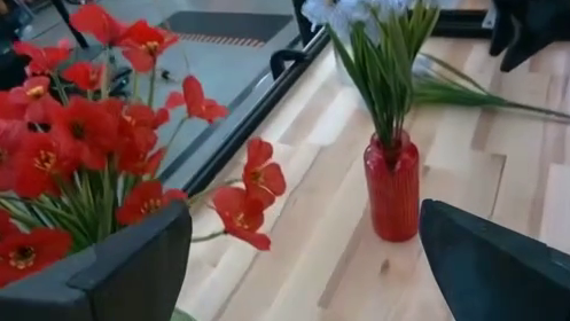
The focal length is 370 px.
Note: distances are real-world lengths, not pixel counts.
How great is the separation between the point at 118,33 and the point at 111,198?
8.4cm

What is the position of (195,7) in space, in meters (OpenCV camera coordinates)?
(-0.871, -1.487, 3.535)

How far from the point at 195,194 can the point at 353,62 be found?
1.054 ft

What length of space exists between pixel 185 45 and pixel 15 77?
4.102 feet

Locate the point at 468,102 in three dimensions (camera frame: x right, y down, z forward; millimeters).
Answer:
(264, -84, 540)

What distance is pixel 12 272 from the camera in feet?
0.50

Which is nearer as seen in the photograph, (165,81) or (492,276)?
(492,276)

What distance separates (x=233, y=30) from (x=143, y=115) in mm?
2976

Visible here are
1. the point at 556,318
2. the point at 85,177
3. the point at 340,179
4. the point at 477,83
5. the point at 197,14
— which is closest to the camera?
the point at 556,318

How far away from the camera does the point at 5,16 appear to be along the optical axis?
105.63 inches

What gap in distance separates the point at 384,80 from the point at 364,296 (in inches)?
8.57

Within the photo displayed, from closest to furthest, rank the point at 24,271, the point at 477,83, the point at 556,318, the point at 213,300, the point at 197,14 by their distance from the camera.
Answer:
the point at 556,318 → the point at 24,271 → the point at 213,300 → the point at 477,83 → the point at 197,14

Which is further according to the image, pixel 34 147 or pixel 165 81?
pixel 165 81

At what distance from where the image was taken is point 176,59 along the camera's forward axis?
111.95 inches

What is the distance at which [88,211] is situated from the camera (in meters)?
0.19

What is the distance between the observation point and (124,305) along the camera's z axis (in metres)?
0.07

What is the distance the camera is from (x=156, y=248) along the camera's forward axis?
0.264 feet

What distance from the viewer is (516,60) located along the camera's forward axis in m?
0.44

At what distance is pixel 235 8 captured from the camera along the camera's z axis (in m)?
3.29

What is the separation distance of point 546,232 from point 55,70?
1.466ft

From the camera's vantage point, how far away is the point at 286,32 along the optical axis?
2.73 m

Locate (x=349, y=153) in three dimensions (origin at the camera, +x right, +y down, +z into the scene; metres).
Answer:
(0.090, -0.011, 0.527)
